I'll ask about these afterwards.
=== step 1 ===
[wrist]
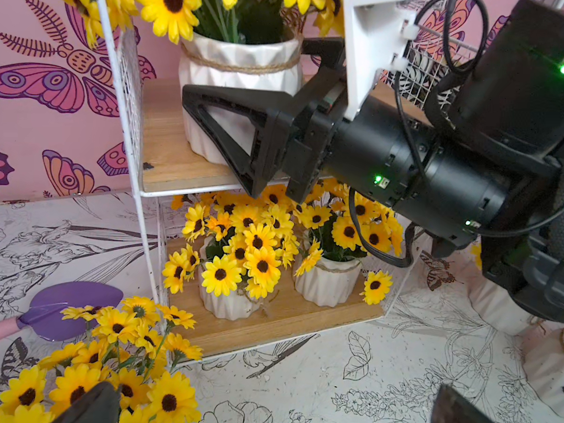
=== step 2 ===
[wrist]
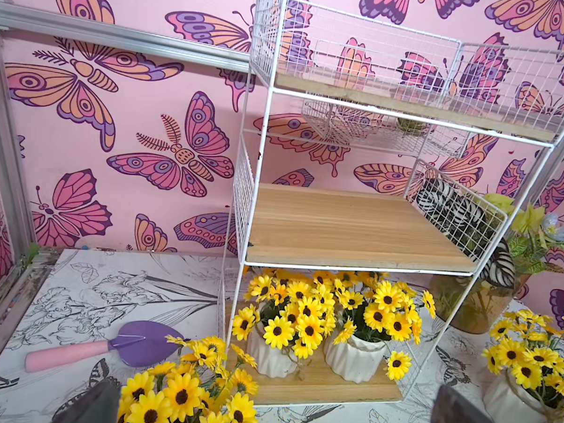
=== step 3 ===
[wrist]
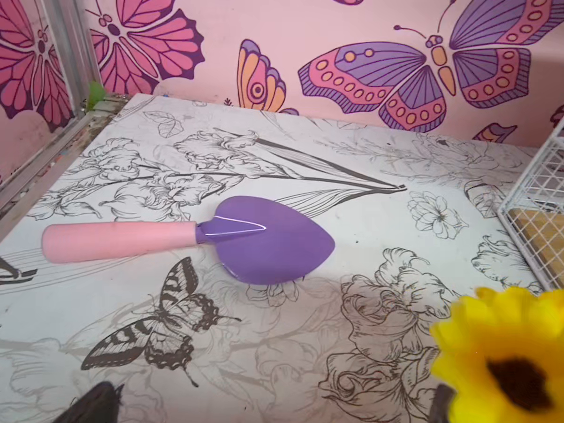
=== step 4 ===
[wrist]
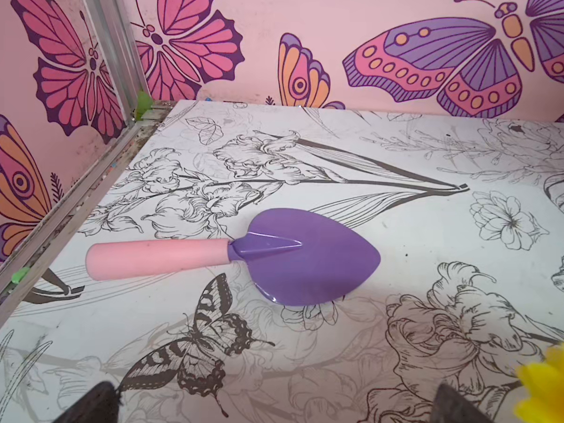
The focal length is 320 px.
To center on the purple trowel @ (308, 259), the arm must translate right.
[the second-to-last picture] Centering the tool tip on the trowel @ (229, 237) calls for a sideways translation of 3.3 cm to the left.
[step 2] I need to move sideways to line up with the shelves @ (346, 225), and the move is 9.7 cm to the right.
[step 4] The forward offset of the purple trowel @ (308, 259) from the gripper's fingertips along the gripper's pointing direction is 12.2 cm.
